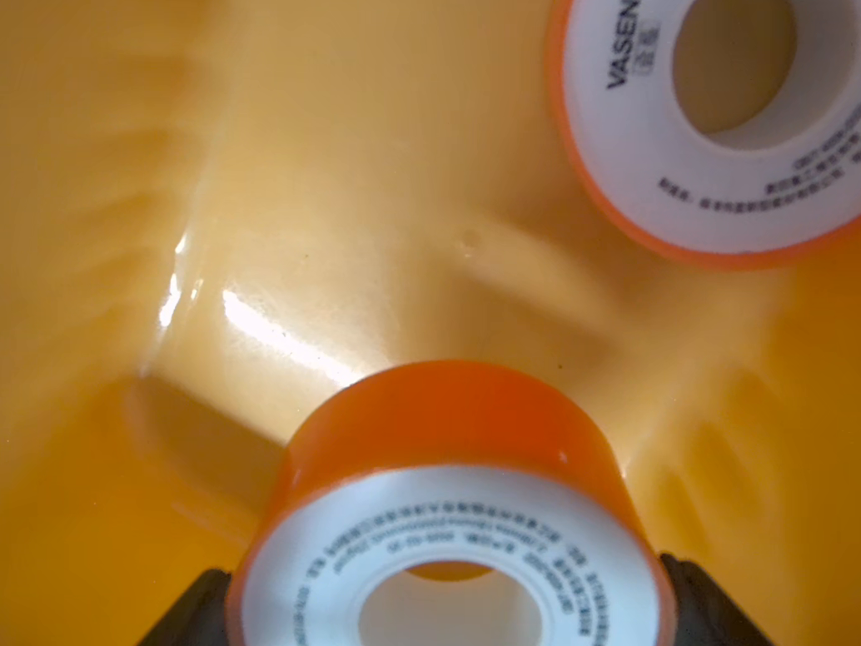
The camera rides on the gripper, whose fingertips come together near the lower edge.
Q: The orange spool located at (x=598, y=629) sits on which side of the fingers, left or right?
(a) left (b) right
A: b
